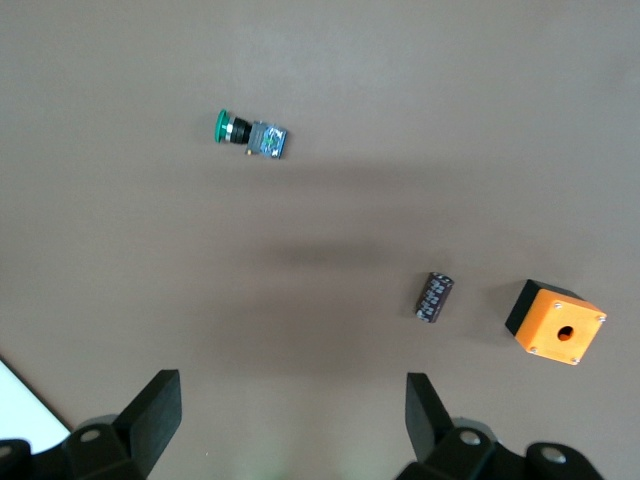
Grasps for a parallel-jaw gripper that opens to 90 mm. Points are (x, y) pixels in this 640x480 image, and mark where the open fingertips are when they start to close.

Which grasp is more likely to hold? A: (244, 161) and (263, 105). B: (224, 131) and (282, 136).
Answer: A

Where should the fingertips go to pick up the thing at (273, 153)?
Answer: [[248, 157], [258, 111]]

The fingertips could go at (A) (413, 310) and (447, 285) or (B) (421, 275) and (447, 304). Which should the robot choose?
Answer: B

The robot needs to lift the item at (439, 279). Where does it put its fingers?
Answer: [[411, 293], [449, 303]]

